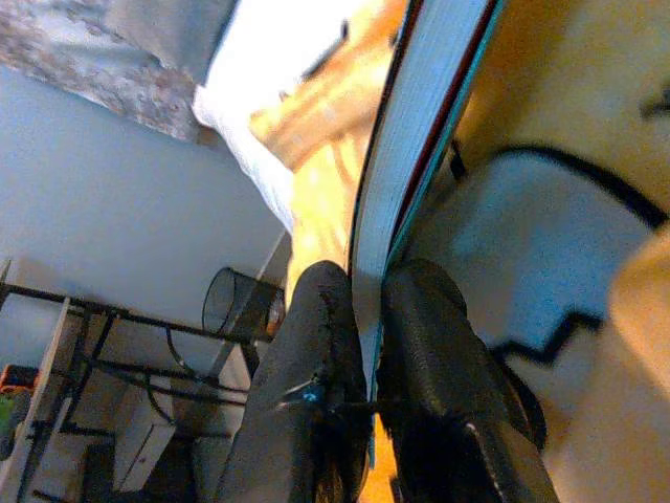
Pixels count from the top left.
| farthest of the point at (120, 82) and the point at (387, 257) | The point at (120, 82). |
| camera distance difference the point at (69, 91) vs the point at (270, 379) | 916 mm. |
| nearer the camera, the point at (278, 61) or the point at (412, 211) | The point at (412, 211). |
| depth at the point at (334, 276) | 83 mm. |
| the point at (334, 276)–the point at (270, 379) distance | 25 mm. |
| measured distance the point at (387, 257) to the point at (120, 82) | 1099 mm. |
